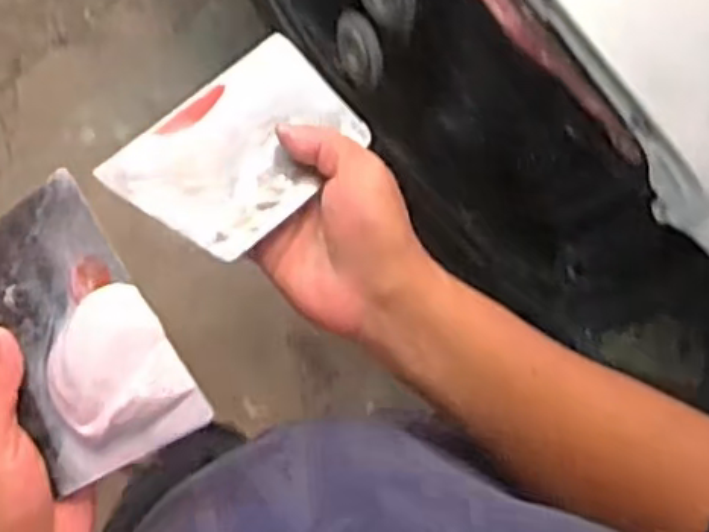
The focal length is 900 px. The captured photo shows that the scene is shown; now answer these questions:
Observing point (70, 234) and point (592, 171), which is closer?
point (70, 234)

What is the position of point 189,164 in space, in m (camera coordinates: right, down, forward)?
(-0.093, -0.057, 0.507)

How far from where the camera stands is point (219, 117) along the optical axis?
1.714 ft

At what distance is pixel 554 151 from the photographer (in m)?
1.057

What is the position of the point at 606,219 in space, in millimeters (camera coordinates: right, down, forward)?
(292, -54, 1059)

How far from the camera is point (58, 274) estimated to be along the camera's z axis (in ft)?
1.461

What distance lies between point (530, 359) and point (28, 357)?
254mm

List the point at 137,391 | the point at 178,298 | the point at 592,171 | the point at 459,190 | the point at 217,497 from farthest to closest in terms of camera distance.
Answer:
the point at 178,298
the point at 459,190
the point at 592,171
the point at 217,497
the point at 137,391

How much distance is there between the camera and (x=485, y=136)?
3.598 ft

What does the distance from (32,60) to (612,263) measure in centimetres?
108.4

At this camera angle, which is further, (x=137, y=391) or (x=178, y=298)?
(x=178, y=298)

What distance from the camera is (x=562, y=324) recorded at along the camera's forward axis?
3.846 ft

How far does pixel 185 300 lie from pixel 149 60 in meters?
0.456

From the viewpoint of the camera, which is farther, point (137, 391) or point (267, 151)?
point (267, 151)

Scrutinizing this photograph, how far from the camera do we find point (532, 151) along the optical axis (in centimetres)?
107.2

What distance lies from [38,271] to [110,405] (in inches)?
3.04

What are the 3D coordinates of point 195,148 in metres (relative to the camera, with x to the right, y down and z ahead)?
(-0.091, -0.067, 0.511)

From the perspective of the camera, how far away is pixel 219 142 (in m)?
0.515

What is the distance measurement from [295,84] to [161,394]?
0.670ft

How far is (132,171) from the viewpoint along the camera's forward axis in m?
0.505

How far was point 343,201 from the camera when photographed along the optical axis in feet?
1.576

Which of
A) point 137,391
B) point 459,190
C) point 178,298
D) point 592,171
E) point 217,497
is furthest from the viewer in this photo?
point 178,298

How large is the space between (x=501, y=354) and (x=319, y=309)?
0.101 meters
